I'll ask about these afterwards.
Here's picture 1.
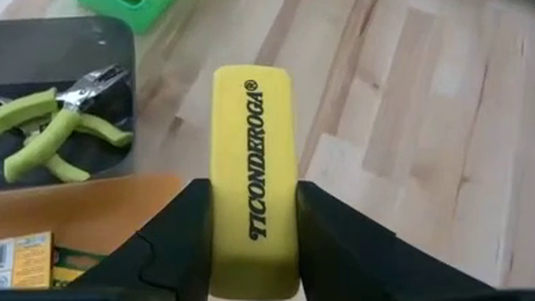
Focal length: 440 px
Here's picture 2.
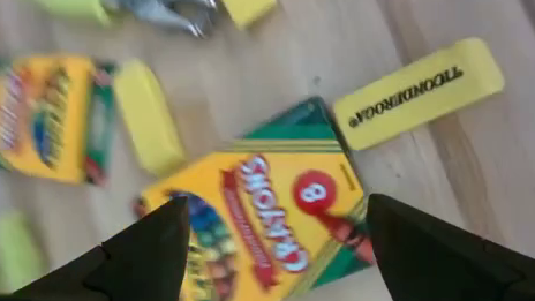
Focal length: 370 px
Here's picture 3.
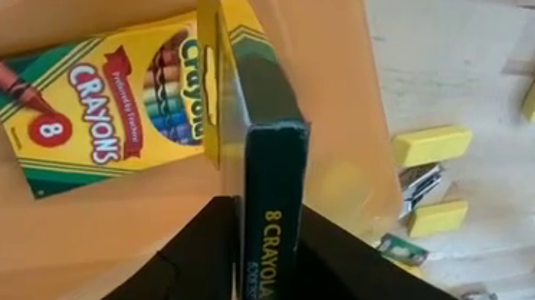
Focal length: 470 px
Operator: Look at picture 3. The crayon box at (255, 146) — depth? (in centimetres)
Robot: The camera sees the crayon box at (255, 146) at a depth of 6.9 centimetres.
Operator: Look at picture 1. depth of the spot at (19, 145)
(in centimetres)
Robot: In camera coordinates, the spot at (19, 145) has a depth of 35.2 centimetres.
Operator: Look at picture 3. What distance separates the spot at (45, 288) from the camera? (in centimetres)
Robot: Along the camera's viewing axis, the spot at (45, 288) is 25.4 centimetres out.
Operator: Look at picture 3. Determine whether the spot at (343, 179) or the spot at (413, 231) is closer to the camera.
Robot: For the spot at (343, 179) versus the spot at (413, 231), closer to the camera is the spot at (343, 179).
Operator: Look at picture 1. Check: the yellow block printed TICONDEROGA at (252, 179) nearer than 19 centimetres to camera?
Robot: yes
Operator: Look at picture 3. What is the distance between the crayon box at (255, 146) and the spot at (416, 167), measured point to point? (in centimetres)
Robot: The crayon box at (255, 146) and the spot at (416, 167) sit about 28.1 centimetres from each other.
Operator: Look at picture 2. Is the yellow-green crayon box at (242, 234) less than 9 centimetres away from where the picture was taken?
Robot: no
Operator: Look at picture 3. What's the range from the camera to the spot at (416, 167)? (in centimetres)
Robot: The spot at (416, 167) sits 33.1 centimetres from the camera.
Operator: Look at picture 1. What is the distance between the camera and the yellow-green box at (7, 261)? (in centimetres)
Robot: The depth of the yellow-green box at (7, 261) is 30.3 centimetres.
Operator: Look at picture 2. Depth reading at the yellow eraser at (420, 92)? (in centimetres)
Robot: The yellow eraser at (420, 92) has a depth from the camera of 13.7 centimetres.
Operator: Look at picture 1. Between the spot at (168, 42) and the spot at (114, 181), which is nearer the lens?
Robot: Measured from the camera, the closer of the spot at (114, 181) and the spot at (168, 42) is the spot at (114, 181).
